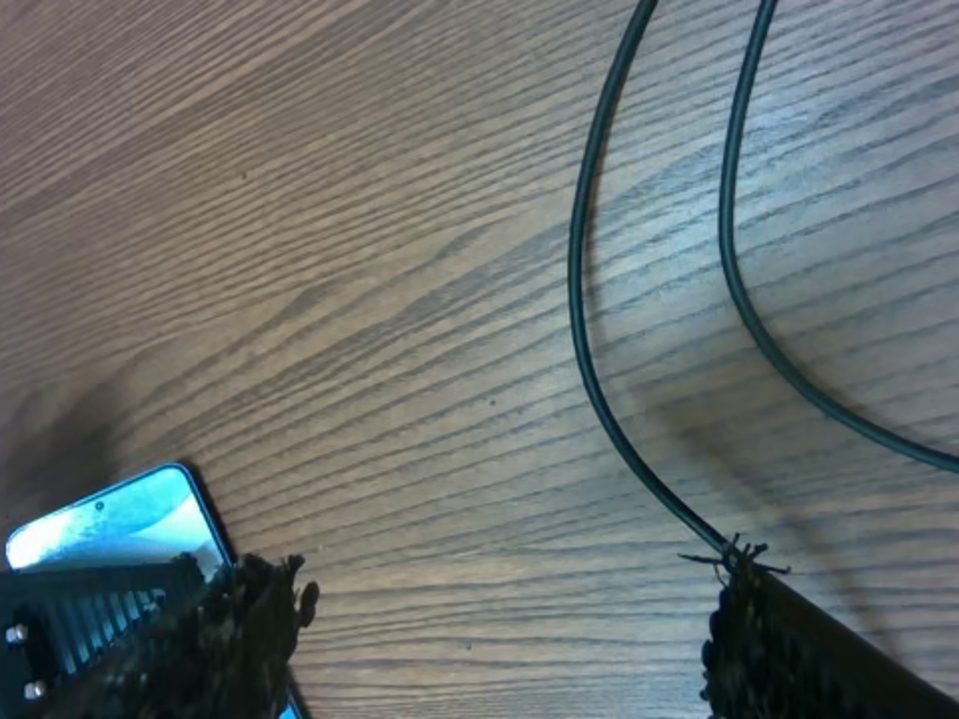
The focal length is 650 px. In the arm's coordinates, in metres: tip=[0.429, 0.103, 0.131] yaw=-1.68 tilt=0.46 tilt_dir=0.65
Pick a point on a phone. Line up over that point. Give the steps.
Phone: at (142, 522)
Spot straight below the gripper: (643, 418)
Error right in the image ≈ -0.231 m
Error up in the image ≈ -0.066 m
Image right, in the arm's axes = (cos(yaw), sin(yaw)) = (cos(-1.68), sin(-1.68)) = (-0.109, -0.994)
Image up, in the arm's axes = (-sin(yaw), cos(yaw)) = (0.994, -0.109)
Move = error right × image right + error up × image up = -0.231 × (-0.109, -0.994) + (-0.066) × (0.994, -0.109) = (-0.040, 0.237) m
Target = tip + move = (0.429, 0.103) + (-0.040, 0.237) = (0.389, 0.340) m
Distance to move = √((-0.040)² + 0.237²) = 0.240 m
Lined up before moving (within 0.02 m)? 0.240 ≥ 0.02, so no
